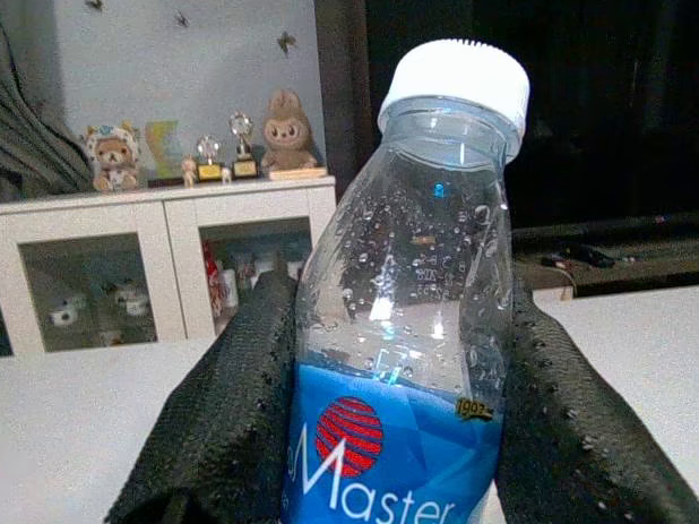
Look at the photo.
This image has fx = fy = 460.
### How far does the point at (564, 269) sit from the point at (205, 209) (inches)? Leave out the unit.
32

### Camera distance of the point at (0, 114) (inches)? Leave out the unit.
43

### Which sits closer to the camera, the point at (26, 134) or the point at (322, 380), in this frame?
point at (322, 380)

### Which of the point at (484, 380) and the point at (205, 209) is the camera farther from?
point at (205, 209)

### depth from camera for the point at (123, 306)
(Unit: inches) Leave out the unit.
40

